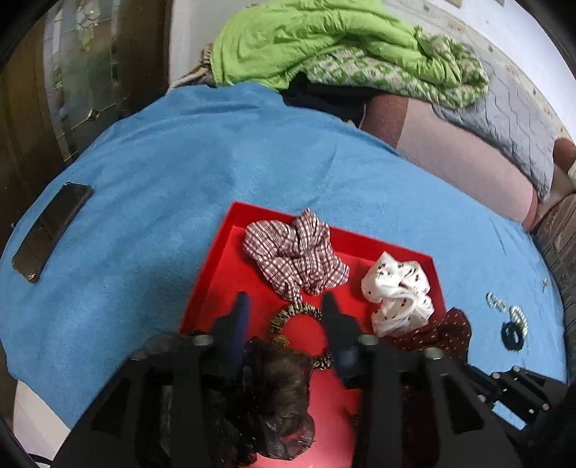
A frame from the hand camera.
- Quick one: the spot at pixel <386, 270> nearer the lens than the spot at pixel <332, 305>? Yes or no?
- No.
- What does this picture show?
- A dark gripper reaches over a red tray holding several scrunched-up pieces of cloth or similar soft items, on a blue-covered surface.
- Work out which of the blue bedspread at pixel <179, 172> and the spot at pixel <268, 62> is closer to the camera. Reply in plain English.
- The blue bedspread at pixel <179, 172> is closer.
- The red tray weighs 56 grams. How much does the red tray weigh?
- The red tray weighs 56 grams.
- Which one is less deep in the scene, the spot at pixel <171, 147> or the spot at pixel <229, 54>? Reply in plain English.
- The spot at pixel <171, 147>, by the look of it.
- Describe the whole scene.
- A red tray with crumpled light and dark items and a beaded loop sits on a blue cover, with the dark fingers of a gripper in front of it. A dark phone-like object lies to the left, and some small items are on the right. Bright green and patterned fabrics are heaped at the back near brownish-pink cushioning.
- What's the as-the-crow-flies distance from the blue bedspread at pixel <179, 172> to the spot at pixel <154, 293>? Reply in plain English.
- It's about 17.4 cm.
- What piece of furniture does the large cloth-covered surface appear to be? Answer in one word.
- Bed
